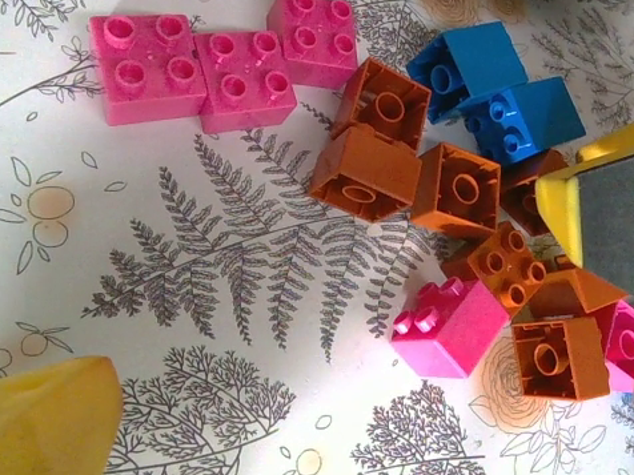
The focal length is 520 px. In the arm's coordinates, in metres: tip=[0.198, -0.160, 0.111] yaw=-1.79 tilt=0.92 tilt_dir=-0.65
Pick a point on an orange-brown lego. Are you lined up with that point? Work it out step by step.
Orange-brown lego: pixel (456, 204)
Spot straight below the gripper: (237, 379)
Offset right in the image ≈ 0.080 m
Offset up in the image ≈ 0.068 m
Image right, in the arm's axes = (cos(yaw), sin(yaw)) = (cos(-1.79), sin(-1.79)) = (-0.217, -0.976)
Image up, in the arm's axes = (-sin(yaw), cos(yaw)) = (0.976, -0.217)
Move = offset right × image right + offset up × image up = 0.080 × (-0.217, -0.976) + 0.068 × (0.976, -0.217) = (0.049, -0.093) m
Target = tip + move = (0.198, -0.160) + (0.049, -0.093) = (0.247, -0.253) m
Distance to move = √(0.049² + (-0.093)²) = 0.105 m
Lined up (within 0.02 m)? 0.105 ≥ 0.02, so no
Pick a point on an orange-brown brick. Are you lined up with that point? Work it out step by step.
Orange-brown brick: pixel (502, 261)
Spot straight below the gripper: (237, 379)
Offset right in the image ≈ 0.099 m
Offset up in the image ≈ 0.045 m
Image right, in the arm's axes = (cos(yaw), sin(yaw)) = (cos(-1.79), sin(-1.79)) = (-0.217, -0.976)
Image up, in the arm's axes = (-sin(yaw), cos(yaw)) = (0.976, -0.217)
Move = offset right × image right + offset up × image up = 0.099 × (-0.217, -0.976) + 0.045 × (0.976, -0.217) = (0.022, -0.106) m
Target = tip + move = (0.198, -0.160) + (0.022, -0.106) = (0.220, -0.266) m
Distance to move = √(0.022² + (-0.106)²) = 0.108 m
Lined up (within 0.02 m)? 0.108 ≥ 0.02, so no
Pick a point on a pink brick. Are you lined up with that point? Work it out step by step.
Pink brick: pixel (316, 27)
Spot straight below the gripper: (237, 379)
Offset right in the image ≈ 0.016 m
Offset up in the image ≈ 0.132 m
Image right, in the arm's axes = (cos(yaw), sin(yaw)) = (cos(-1.79), sin(-1.79)) = (-0.217, -0.976)
Image up, in the arm's axes = (-sin(yaw), cos(yaw)) = (0.976, -0.217)
Move = offset right × image right + offset up × image up = 0.016 × (-0.217, -0.976) + 0.132 × (0.976, -0.217) = (0.125, -0.044) m
Target = tip + move = (0.198, -0.160) + (0.125, -0.044) = (0.323, -0.204) m
Distance to move = √(0.125² + (-0.044)²) = 0.133 m
Lined up (within 0.02 m)? 0.133 ≥ 0.02, so no
